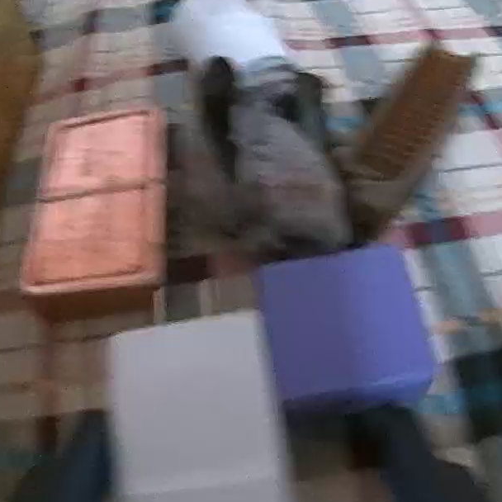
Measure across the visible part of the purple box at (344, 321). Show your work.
Real size ~ 3.5 cm
Edges: (331, 255), (361, 406)
Size in the image = sqrt((361 - 331)**2 + (406 - 255)**2) = 154 px
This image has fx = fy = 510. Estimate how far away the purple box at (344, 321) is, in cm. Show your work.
Distance = focal length * real size / size in the image = 510 * 3.5 / 154 = 11.6 cm
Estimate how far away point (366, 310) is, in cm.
11.1
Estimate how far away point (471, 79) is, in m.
0.17
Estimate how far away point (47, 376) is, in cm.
14.0
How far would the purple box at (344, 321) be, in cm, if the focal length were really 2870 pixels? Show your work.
Distance = focal length * real size / size in the image = 2870 * 3.5 / 154 = 65.2 cm
